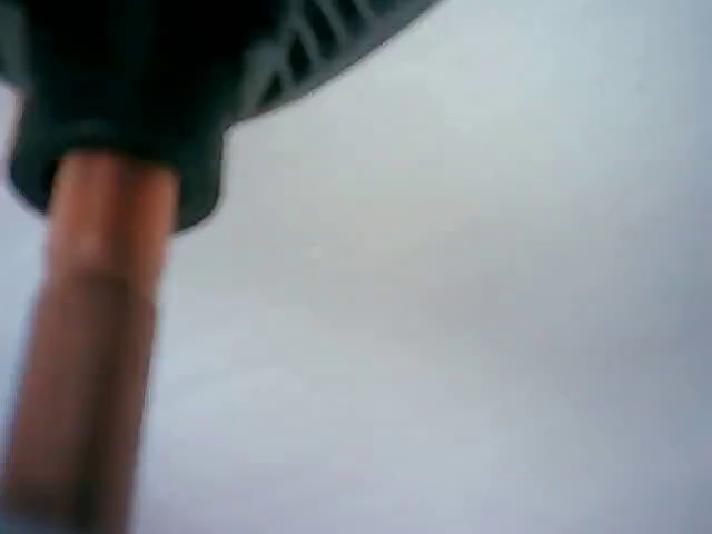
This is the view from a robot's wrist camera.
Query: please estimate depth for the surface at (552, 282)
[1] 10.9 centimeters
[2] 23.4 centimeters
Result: 2
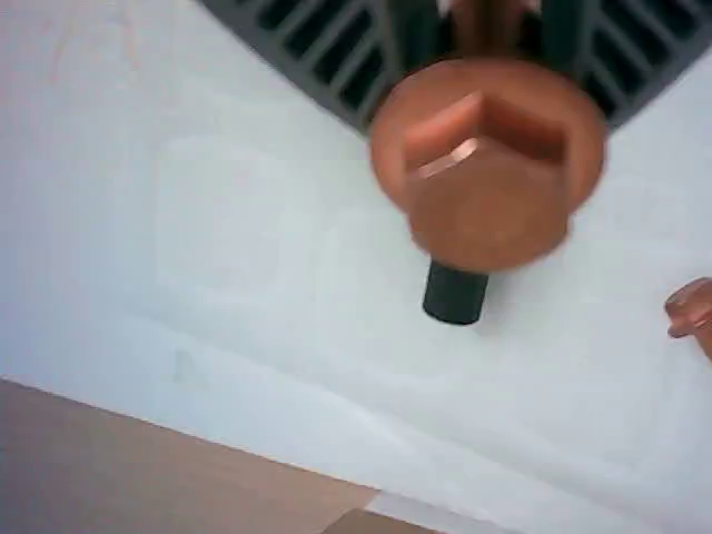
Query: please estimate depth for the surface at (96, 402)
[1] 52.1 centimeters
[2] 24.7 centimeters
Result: 2
